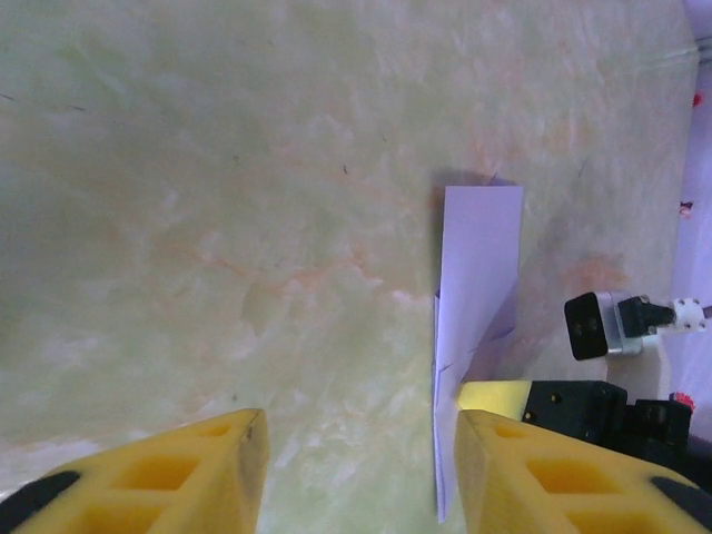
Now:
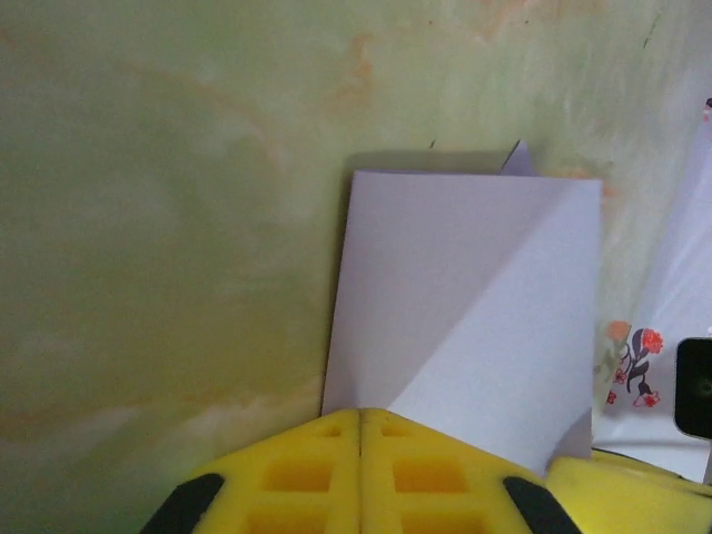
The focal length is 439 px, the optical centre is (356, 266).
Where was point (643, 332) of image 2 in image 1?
[675, 394]
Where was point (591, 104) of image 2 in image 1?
[544, 205]
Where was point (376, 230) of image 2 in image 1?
[442, 246]
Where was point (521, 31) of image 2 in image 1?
[493, 179]
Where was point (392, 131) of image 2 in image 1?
[445, 214]
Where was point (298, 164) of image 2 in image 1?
[420, 221]
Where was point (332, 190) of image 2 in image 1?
[428, 230]
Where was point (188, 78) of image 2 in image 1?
[398, 199]
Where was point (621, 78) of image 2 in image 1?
[565, 193]
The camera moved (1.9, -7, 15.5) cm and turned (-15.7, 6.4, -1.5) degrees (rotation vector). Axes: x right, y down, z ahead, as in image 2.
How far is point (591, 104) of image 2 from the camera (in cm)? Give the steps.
Same point in image 1: (544, 205)
Lens distortion: small
Without the rotation = (544, 205) rotated by (15.7, -6.4, 1.5) degrees = (503, 84)
Parallax in x = 503 - 591 = -88 px
Pixels from centre = 503 - 356 = 147 px
Depth = (focal length × move right - pixels from centre × move ahead) / parallax = (439 × 1.9 - 147 × 15.5) / (-88) = (834.1 - 2278.5) / (-88) = -1444.4 / (-88) = 16.4 cm
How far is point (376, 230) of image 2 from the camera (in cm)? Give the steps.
Same point in image 1: (442, 246)
Lens distortion: small
Without the rotation = (442, 246) rotated by (15.7, -6.4, 1.5) degrees = (397, 124)
Parallax in y = 124 - 230 = -106 px
Pixels from centre = 124 - 266 = -142 px
Depth = (focal length × move down - pixels from centre × move ahead) / parallax = (439 × (-7) - (-142) × 15.5) / (-106) = (-3073 - (-2201)) / (-106) = -872 / (-106) = 8.2 cm
